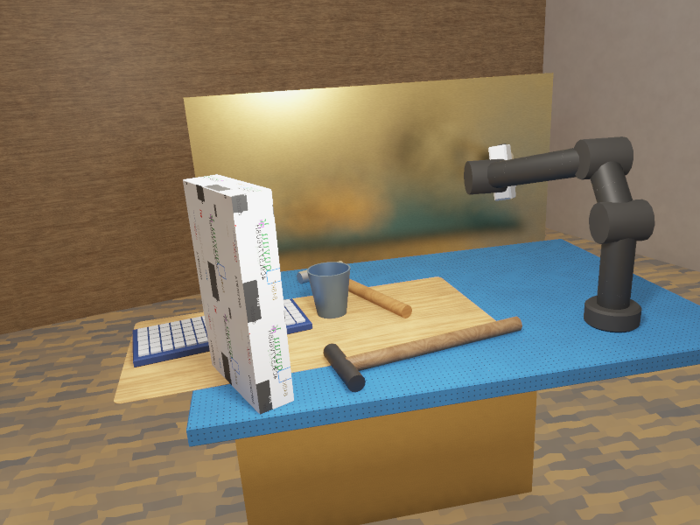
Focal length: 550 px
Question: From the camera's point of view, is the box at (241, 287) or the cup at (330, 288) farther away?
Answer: the cup

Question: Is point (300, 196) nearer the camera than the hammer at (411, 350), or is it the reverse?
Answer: the hammer at (411, 350)

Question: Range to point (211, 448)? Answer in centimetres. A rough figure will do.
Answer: 210 cm

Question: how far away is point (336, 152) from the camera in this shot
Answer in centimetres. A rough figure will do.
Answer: 134 cm

